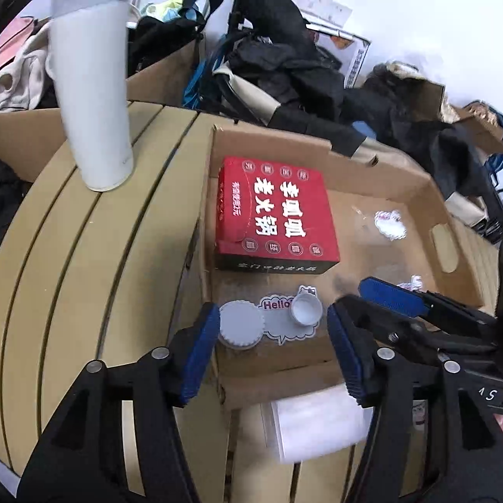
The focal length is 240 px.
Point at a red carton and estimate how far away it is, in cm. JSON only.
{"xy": [274, 216], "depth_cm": 20.4}
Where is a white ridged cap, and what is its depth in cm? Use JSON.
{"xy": [241, 325], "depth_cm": 16.9}
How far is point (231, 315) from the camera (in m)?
0.17
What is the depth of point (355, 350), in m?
0.08
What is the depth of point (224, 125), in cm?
19.3
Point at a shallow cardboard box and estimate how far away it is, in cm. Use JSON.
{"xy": [413, 174], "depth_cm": 28.2}
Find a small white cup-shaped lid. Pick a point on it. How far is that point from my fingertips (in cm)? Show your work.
Where the fingertips would meet: pixel (271, 308), depth ≈ 13.1 cm
Small white cup-shaped lid: pixel (305, 308), depth ≈ 20.0 cm
Forward = object depth - fingertip depth = 20.0 - 13.1 = 6.9 cm
Right of the fingertips ≈ 2.9 cm
Down from the fingertips ≈ 1.9 cm
Total distance = sqrt(forward^2 + right^2 + down^2) = sqrt(6.9^2 + 2.9^2 + 1.9^2) = 7.7 cm
